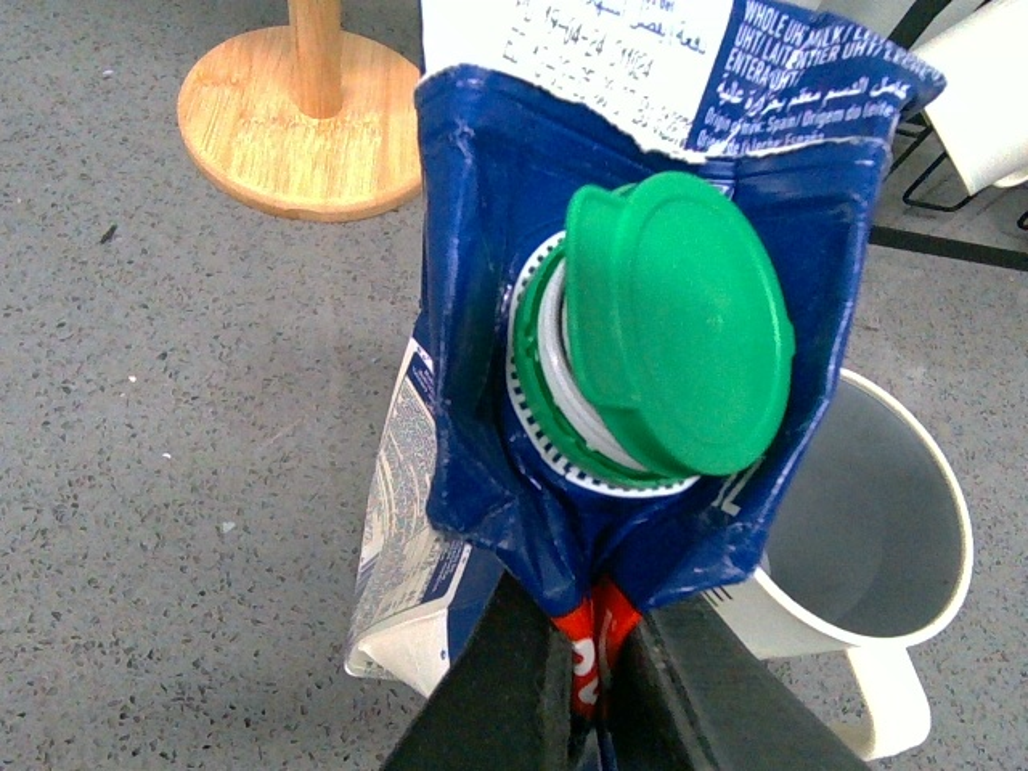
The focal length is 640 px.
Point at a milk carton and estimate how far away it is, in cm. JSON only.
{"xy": [484, 322], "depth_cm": 7.2}
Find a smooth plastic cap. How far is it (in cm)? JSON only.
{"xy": [683, 330], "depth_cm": 6.5}
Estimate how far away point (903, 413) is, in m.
0.191
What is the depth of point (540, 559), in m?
0.071
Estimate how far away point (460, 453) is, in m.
0.069
